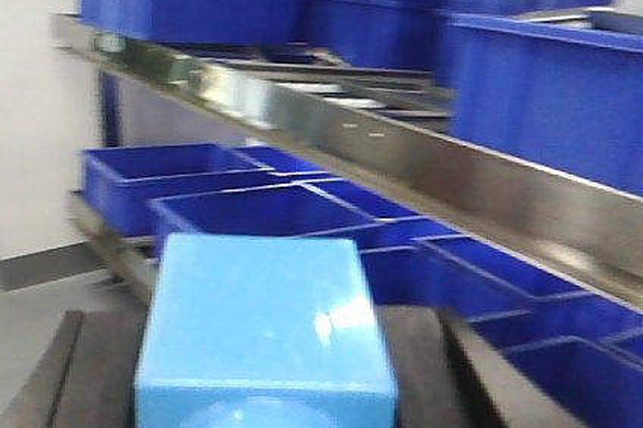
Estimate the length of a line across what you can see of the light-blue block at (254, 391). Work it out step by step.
True span ≈ 3.0 cm
Edge pixels: (135, 391), (396, 391)
Span in pixels = 396 − 135 = 261 px
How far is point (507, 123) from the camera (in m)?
0.889
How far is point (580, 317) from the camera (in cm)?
157.5
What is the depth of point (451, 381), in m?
0.100
